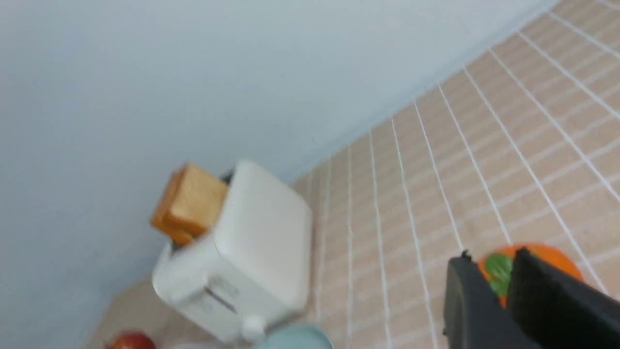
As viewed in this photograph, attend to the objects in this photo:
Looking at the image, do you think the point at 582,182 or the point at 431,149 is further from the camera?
the point at 431,149

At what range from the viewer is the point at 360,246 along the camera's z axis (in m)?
0.597

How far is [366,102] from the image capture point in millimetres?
813

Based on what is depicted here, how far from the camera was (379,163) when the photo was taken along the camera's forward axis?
720mm

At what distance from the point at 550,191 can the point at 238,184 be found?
0.375m

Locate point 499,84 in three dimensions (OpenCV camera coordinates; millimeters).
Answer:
(258, -141, 634)

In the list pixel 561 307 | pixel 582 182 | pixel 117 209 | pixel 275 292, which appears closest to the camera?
pixel 561 307

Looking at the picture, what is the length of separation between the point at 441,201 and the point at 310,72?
1.195 feet

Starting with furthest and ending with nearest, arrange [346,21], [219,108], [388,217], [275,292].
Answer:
[219,108], [346,21], [388,217], [275,292]

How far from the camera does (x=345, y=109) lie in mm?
822

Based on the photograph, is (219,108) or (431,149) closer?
(431,149)

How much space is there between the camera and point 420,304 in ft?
1.479

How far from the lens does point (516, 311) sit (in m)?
0.106

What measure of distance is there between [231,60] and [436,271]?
514 mm

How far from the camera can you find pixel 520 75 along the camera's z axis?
24.08 inches

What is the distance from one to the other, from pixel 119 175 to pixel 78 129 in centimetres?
12.2

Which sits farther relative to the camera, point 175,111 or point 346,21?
point 175,111

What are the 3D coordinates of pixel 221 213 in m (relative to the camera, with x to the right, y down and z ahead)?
(-0.123, 0.039, 0.549)

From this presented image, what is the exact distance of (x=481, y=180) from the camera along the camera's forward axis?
0.522m

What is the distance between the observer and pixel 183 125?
852mm

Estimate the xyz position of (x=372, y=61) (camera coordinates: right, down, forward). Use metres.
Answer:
(0.092, -0.211, 0.766)

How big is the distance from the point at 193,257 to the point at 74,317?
927 mm

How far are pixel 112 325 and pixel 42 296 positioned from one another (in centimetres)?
26.3
